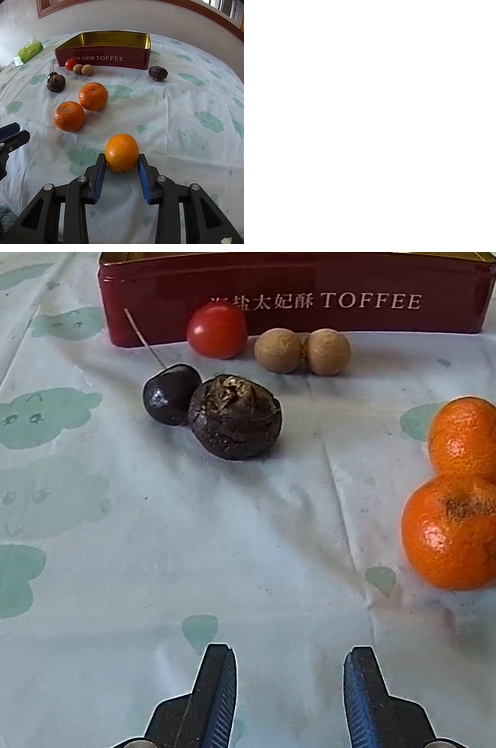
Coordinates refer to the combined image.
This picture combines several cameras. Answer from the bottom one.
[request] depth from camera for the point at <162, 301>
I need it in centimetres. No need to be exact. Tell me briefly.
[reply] That's 24cm.
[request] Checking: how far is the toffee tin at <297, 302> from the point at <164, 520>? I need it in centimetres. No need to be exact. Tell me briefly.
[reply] Approximately 15cm.
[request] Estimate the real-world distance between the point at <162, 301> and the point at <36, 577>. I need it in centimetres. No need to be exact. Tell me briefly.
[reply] roughly 16cm
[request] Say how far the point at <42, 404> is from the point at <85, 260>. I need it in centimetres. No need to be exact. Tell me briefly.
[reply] About 20cm apart.
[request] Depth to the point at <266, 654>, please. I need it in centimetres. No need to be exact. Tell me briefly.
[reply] Its depth is about 15cm.
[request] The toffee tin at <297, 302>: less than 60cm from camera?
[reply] Yes
